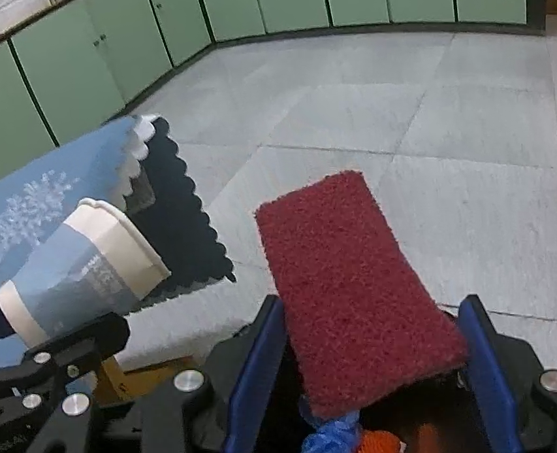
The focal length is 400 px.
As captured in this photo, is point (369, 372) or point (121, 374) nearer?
point (369, 372)

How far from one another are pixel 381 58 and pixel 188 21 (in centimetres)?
140.6

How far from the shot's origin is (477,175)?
95.3 centimetres

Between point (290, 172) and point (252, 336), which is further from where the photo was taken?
point (290, 172)

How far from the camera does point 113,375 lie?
45.0 cm

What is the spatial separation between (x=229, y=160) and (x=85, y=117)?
1101 millimetres

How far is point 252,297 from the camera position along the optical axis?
89.9 cm

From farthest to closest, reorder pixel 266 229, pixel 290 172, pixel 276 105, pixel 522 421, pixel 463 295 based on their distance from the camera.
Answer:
pixel 276 105
pixel 290 172
pixel 463 295
pixel 266 229
pixel 522 421

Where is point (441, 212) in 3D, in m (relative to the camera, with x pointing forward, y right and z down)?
(0.902, 0.390, -0.033)

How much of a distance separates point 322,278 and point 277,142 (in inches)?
50.56

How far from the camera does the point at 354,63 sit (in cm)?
172.8

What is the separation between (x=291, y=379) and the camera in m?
0.490

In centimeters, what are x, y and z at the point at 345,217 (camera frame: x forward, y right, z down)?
(13.4, 2.2, -0.3)

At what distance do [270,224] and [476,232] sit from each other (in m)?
0.812

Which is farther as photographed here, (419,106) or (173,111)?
(173,111)

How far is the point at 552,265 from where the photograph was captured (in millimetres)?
686

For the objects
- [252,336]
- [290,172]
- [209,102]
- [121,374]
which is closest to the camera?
[252,336]

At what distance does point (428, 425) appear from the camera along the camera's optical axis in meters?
0.451

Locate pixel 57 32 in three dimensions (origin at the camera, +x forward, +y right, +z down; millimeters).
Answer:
(1640, -1191, -927)

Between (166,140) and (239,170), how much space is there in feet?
2.414

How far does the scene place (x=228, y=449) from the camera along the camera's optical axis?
0.067m

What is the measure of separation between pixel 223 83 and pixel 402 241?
148.6 cm

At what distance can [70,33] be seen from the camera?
170.3cm
